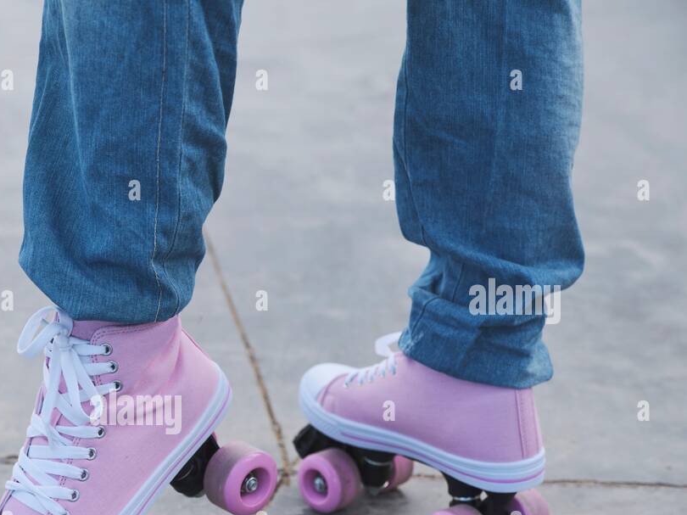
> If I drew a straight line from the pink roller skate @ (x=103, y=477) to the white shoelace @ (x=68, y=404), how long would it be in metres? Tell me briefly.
The straight-line distance between the pink roller skate @ (x=103, y=477) and the white shoelace @ (x=68, y=404) is 0.06 metres.
